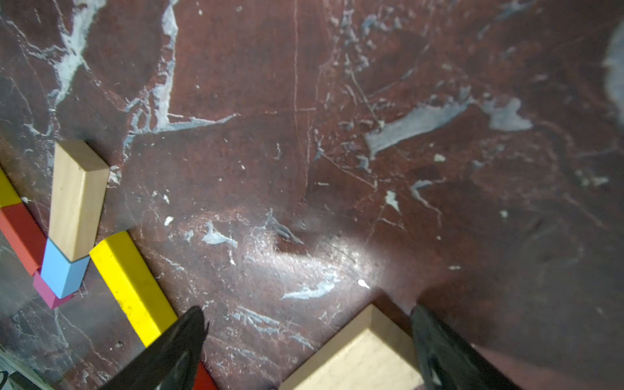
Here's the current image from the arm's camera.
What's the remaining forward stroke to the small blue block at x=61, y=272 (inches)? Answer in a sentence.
The axial distance from the jaws to the small blue block at x=61, y=272 is 3 in.
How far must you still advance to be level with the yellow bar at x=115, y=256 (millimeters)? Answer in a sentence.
Moving straight along its axis, the tool tip reaches the level of the yellow bar at x=115, y=256 after 51 mm.
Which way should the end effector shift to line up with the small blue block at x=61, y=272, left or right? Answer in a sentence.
The small blue block at x=61, y=272 is positioned to the gripper's left.
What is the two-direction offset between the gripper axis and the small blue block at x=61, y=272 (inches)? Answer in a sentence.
In the gripper's own frame, pointing the fingers straight at the small blue block at x=61, y=272 calls for a shift of 8 in to the left and 2 in down.
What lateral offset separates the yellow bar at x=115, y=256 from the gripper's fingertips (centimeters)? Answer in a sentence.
Seen from the wrist camera, the yellow bar at x=115, y=256 is offset from the fingertips by 13 cm to the left.
